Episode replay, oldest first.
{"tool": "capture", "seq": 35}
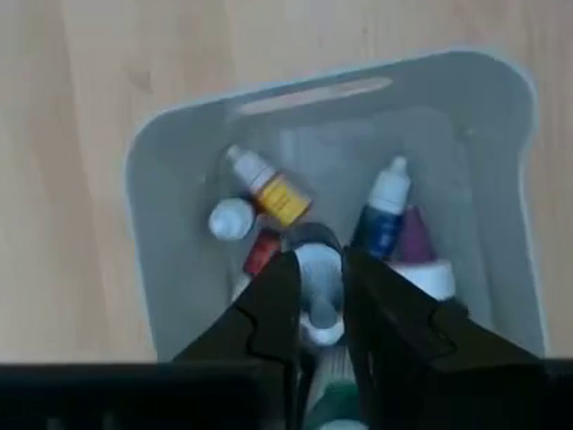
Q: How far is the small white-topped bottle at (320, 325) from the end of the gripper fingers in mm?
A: 15
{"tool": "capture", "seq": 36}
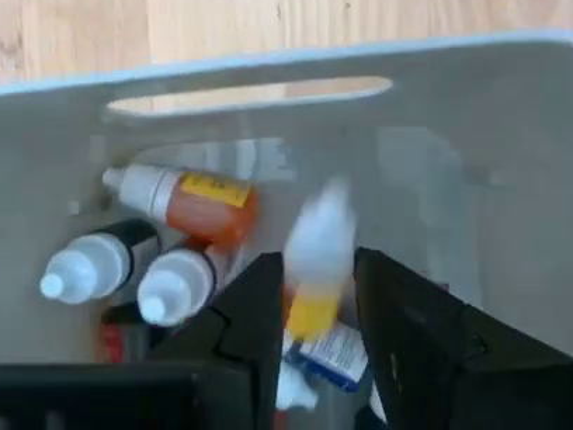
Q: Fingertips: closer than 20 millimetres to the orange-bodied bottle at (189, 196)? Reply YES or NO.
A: NO
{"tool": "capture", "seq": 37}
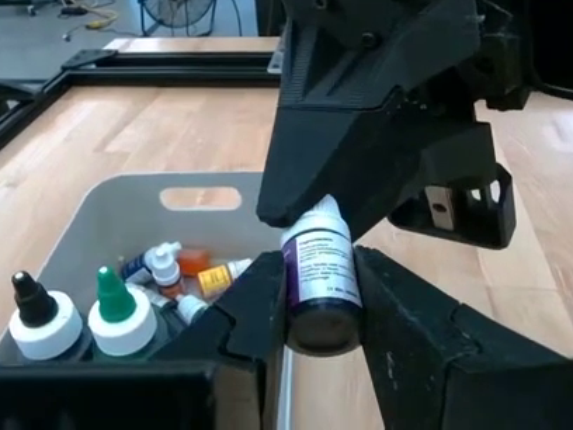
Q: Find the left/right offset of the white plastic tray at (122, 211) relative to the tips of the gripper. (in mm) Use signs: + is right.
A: -117
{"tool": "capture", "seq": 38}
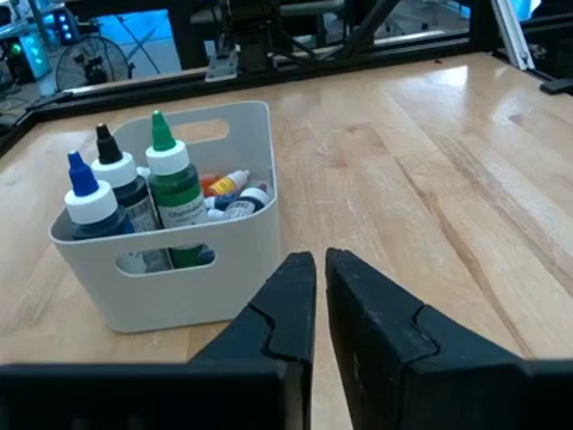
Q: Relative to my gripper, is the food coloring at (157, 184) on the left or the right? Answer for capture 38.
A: left
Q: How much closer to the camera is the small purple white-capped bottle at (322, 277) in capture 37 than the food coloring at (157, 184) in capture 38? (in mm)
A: 204
